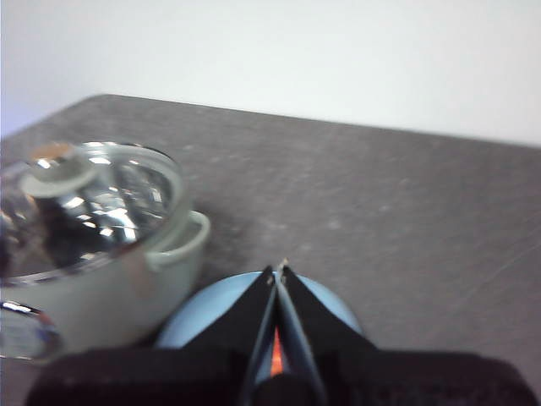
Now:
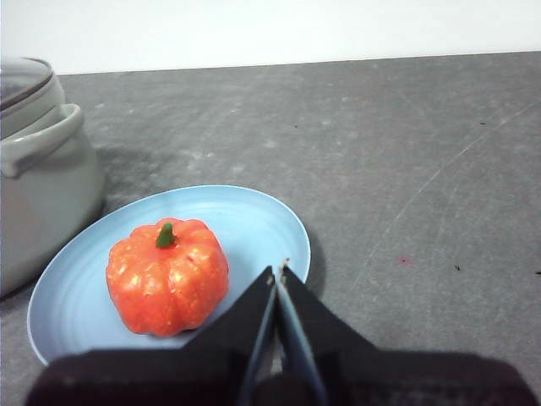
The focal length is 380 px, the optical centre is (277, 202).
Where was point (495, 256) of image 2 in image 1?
hidden
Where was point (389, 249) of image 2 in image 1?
hidden
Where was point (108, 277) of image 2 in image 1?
hidden
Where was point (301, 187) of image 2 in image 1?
[357, 280]
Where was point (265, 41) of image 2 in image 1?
[337, 102]
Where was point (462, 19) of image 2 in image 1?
[527, 113]
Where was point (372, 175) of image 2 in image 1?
[419, 280]
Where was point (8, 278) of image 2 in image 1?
[139, 337]
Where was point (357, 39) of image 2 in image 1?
[423, 113]
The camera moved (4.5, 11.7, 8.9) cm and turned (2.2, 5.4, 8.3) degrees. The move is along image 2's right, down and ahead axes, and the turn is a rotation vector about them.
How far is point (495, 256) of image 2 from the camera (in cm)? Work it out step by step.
Match in image 1: hidden, so can't triangulate
Estimated depth: about 28.1 cm
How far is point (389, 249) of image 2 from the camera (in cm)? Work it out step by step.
Match in image 1: hidden, so can't triangulate
Estimated depth: about 29.9 cm
